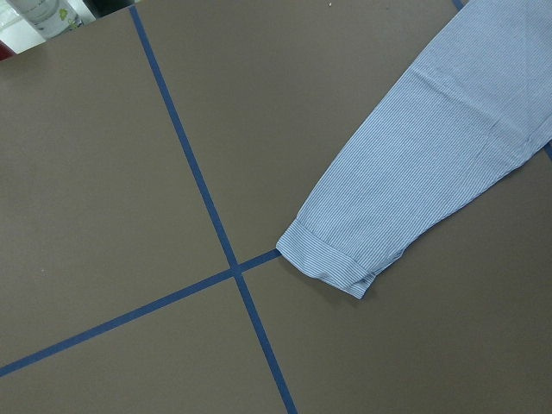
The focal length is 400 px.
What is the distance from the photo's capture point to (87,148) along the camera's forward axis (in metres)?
0.522

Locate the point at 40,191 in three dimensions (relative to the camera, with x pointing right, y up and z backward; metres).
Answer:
(-0.302, 0.022, -0.514)

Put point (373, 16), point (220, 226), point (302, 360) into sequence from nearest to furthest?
point (302, 360)
point (220, 226)
point (373, 16)

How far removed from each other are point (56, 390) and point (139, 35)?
0.462m

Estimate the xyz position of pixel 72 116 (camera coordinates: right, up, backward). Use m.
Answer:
(-0.271, 0.124, -0.533)

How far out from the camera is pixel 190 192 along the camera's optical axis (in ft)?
1.639

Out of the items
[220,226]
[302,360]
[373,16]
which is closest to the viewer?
[302,360]

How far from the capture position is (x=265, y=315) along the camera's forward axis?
1.522ft

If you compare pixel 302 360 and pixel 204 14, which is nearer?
pixel 302 360

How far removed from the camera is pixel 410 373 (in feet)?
1.446

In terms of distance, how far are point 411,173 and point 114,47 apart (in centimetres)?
43.2

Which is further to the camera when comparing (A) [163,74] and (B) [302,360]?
(A) [163,74]

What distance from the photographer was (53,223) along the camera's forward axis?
0.503 meters

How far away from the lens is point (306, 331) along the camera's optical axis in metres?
0.457

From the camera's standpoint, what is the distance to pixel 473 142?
0.488 metres

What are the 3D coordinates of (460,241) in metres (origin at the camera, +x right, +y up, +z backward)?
(0.213, -0.038, -0.466)

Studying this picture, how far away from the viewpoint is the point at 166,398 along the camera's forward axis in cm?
45.3

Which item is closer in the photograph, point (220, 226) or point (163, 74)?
point (220, 226)

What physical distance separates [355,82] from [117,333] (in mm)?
424

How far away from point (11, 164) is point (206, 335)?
342 millimetres

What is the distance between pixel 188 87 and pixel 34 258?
0.290 metres

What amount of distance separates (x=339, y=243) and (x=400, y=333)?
0.120 m

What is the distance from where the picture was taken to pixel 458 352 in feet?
1.449
